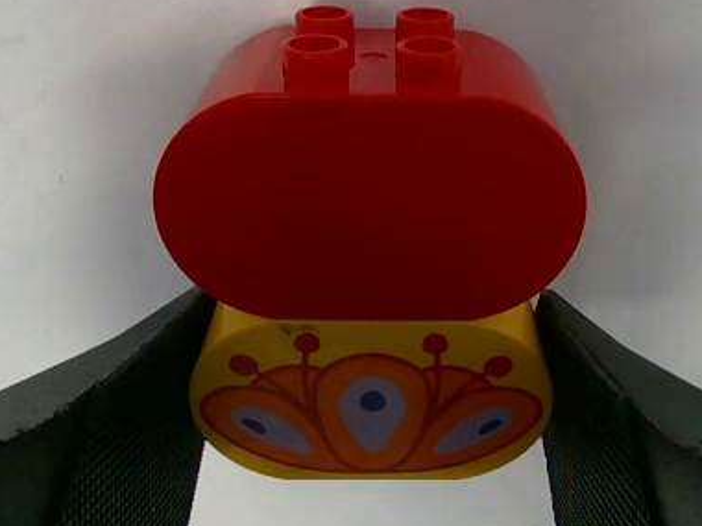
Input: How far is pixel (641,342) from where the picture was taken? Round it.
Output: Somewhere near 16cm.
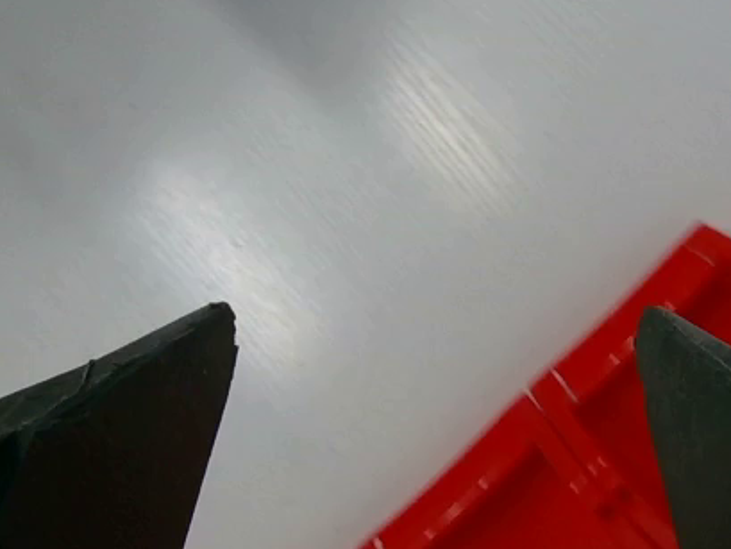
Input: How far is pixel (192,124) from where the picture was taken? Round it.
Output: Somewhere near 43cm.
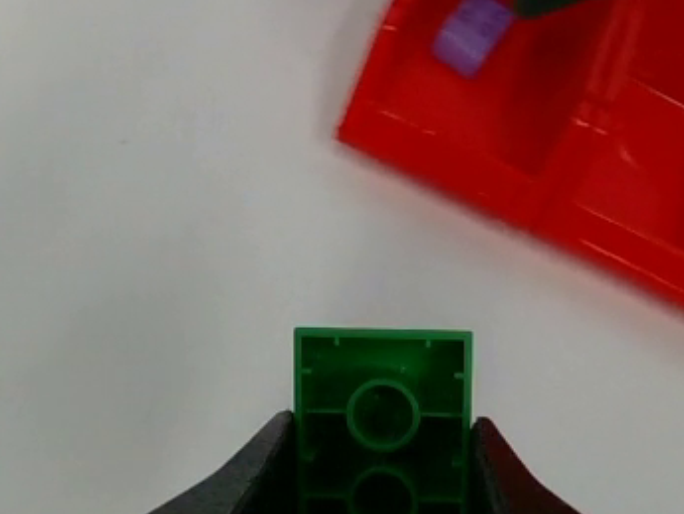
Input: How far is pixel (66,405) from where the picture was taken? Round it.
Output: Somewhere near 37cm.
